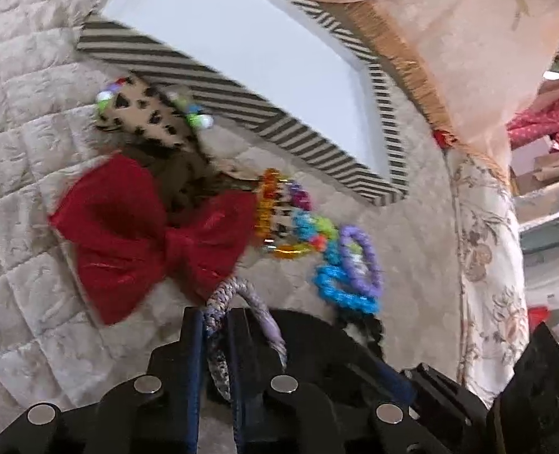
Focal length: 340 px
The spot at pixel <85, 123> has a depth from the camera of 167mm.
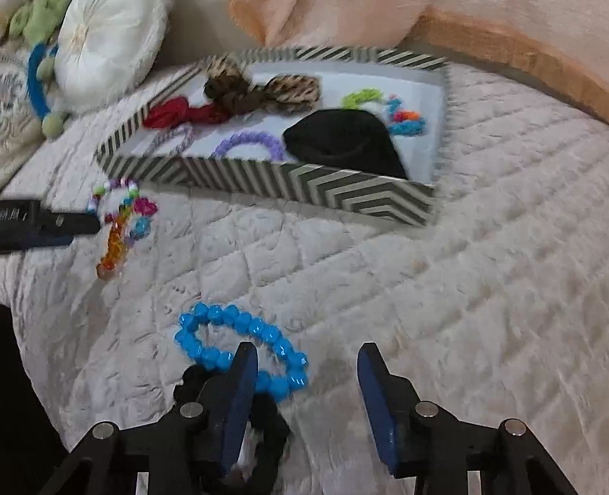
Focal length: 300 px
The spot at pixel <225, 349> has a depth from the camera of 149mm.
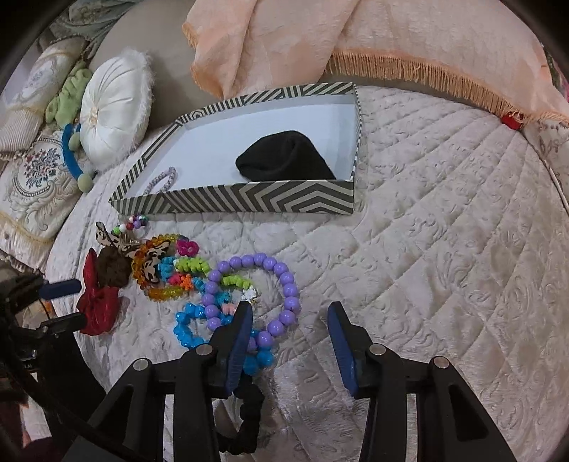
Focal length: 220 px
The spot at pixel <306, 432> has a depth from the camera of 92mm.
